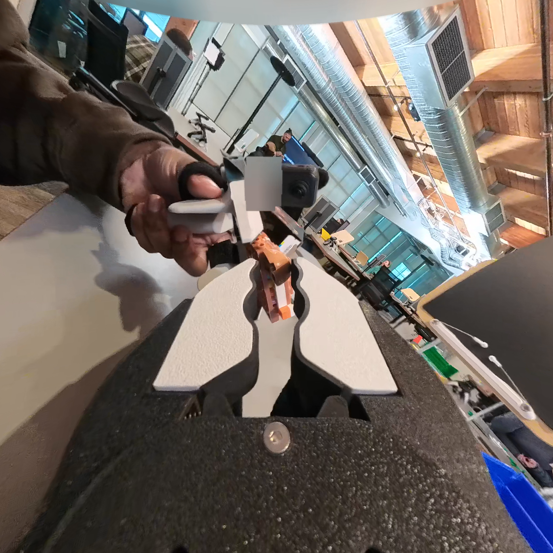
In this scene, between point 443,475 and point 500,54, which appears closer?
point 443,475

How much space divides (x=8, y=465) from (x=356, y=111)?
5.811 m

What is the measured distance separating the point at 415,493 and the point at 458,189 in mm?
4728

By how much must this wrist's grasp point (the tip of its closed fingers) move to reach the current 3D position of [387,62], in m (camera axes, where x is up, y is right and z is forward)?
(3.425, 1.776, 3.575)

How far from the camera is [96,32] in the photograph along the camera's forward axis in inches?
57.81

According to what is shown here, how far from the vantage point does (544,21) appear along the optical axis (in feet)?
5.267

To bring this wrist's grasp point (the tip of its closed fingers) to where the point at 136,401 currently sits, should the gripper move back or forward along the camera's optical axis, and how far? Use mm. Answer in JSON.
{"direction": "back", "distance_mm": 85}

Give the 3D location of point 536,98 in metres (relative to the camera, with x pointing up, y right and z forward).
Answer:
(1.970, 2.882, 2.570)

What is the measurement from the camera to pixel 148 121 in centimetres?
47.0

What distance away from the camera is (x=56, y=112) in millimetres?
211

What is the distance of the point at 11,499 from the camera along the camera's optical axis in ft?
0.317

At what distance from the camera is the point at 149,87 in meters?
1.340

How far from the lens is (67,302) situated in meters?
0.169

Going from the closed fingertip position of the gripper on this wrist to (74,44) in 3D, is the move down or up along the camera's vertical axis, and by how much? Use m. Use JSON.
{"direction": "up", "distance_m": 3.139}

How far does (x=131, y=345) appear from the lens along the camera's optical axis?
0.589ft

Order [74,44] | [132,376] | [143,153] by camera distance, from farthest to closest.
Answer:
[74,44], [143,153], [132,376]

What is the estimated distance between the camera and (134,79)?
1528mm

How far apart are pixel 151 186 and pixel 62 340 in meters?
0.145

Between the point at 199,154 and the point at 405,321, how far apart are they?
4.015m

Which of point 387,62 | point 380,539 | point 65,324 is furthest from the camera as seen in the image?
point 387,62

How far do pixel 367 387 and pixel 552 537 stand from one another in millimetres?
427

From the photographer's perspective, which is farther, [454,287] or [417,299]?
[417,299]

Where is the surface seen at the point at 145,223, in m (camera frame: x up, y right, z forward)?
(0.046, -0.113, 0.201)

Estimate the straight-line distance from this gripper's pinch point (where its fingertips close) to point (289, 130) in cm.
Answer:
570.7

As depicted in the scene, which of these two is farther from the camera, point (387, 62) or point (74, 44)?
point (387, 62)

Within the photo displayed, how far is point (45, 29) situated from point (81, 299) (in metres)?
4.872

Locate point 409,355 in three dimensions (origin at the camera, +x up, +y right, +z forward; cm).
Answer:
(-2.5, 4.2, 7.3)
